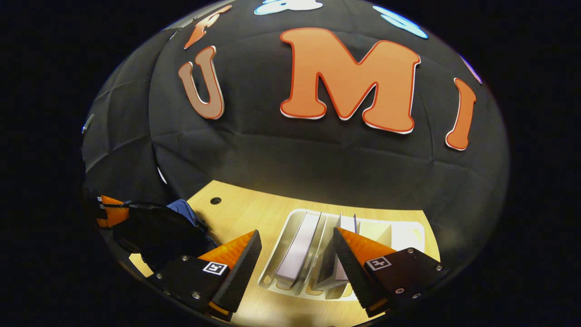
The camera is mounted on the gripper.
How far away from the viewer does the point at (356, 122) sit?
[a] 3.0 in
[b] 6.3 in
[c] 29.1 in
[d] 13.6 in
d
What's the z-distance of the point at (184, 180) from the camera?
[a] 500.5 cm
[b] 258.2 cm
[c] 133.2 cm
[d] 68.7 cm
d
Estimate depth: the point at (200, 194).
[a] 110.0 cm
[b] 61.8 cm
b
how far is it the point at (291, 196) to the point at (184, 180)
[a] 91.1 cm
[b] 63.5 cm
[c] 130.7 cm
b
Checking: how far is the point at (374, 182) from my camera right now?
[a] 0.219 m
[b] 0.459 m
b
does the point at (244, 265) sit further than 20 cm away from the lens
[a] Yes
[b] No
b
